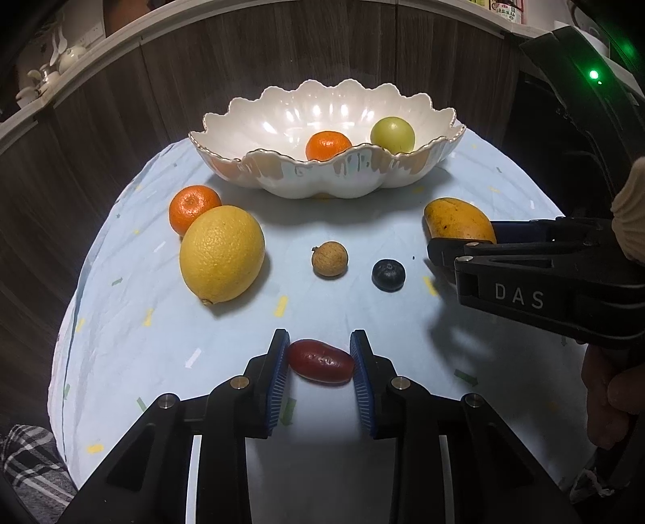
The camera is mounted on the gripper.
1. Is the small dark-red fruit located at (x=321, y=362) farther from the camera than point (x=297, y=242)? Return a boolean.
false
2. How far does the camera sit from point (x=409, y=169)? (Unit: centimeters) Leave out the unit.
16.4
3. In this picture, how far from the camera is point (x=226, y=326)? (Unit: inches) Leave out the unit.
5.6
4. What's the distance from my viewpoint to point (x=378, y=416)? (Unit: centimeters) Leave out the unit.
6.5
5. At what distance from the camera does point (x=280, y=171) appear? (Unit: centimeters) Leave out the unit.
15.1
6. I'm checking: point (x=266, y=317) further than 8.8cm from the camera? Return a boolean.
true
